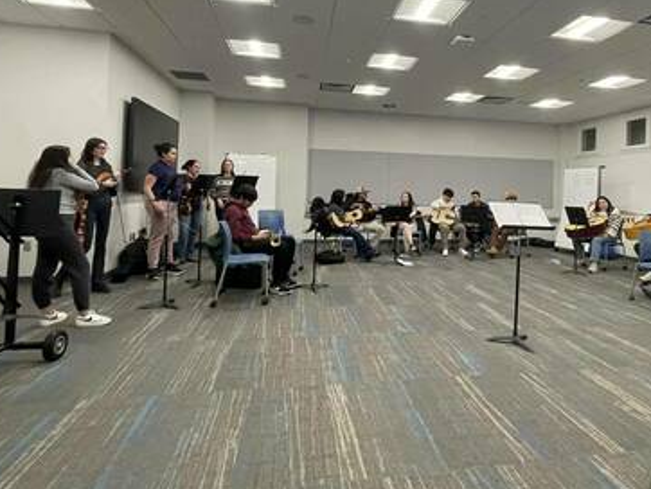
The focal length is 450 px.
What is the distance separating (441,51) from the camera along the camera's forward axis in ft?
17.3

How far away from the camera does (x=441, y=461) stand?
207cm

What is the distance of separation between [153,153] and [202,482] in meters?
5.86

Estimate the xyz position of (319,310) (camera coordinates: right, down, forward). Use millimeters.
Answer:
(-17, 594, 4510)

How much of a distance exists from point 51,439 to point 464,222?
7182mm

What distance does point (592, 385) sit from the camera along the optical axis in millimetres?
2722

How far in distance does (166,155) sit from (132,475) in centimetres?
418

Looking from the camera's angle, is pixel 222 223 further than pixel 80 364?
Yes

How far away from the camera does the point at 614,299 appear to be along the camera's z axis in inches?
192

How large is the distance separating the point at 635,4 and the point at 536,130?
7.28m

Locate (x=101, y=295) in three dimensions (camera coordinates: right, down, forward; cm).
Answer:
(-221, 46, 516)

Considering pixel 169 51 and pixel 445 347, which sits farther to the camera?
pixel 169 51

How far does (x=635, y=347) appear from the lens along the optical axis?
131 inches

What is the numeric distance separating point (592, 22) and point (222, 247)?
14.6 feet

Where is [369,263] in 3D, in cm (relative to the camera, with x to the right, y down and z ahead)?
(77, 27, 742)

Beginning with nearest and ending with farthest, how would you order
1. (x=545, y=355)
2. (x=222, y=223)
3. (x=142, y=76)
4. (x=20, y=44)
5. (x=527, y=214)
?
1. (x=545, y=355)
2. (x=527, y=214)
3. (x=222, y=223)
4. (x=20, y=44)
5. (x=142, y=76)

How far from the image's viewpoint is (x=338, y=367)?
10.2 ft

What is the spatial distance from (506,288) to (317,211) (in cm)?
262

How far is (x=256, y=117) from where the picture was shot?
9554 millimetres

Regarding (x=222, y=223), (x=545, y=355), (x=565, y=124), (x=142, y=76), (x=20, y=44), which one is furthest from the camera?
(x=565, y=124)

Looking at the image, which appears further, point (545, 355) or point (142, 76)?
point (142, 76)

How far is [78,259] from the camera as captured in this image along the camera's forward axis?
3.71 metres

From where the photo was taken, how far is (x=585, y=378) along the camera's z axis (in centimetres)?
283
